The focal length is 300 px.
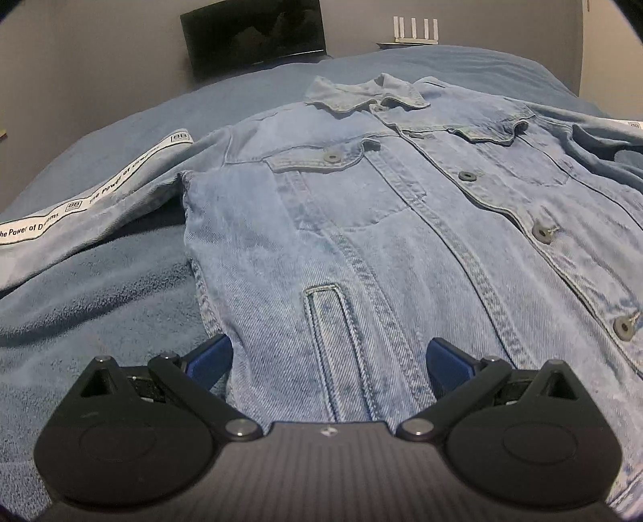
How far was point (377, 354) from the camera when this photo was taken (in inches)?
5.34

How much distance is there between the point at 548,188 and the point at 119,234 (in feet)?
1.308

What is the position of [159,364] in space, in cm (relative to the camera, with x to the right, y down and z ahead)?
(-5.4, 3.1, 8.3)

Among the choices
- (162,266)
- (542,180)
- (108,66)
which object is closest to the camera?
(162,266)

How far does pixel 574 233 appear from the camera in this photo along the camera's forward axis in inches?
6.82

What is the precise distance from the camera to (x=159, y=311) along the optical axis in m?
0.172

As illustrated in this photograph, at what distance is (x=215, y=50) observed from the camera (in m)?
1.312

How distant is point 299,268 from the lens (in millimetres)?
179

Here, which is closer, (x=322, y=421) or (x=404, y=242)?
(x=322, y=421)

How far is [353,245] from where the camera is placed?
192 mm

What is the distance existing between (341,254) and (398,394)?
3.66 inches

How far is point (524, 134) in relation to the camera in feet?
1.055

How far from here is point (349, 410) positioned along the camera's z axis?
0.387 feet

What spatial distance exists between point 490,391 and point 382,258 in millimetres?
117

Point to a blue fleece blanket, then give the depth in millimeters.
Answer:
[80, 304], 169 millimeters

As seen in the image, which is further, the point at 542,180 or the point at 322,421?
the point at 542,180

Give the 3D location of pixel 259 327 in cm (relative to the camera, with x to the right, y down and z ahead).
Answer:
(-3.5, 3.0, 14.8)

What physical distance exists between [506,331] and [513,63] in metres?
0.924
